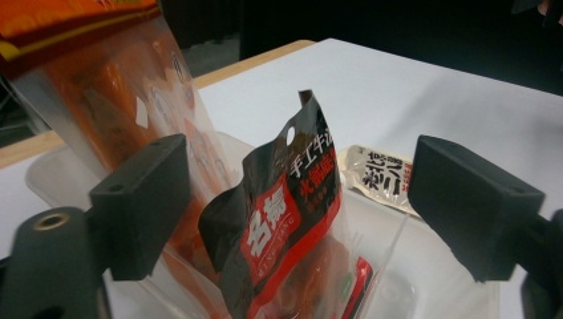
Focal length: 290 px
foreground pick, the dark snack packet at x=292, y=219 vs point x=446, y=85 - the dark snack packet at x=292, y=219
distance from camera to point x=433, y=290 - 21.0 centimetres
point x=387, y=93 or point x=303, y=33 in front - point x=387, y=93
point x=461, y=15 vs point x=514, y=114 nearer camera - point x=514, y=114
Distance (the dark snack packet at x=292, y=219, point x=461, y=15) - 101.3 centimetres
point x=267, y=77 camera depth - 49.6 centimetres
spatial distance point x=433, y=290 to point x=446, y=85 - 41.4 centimetres
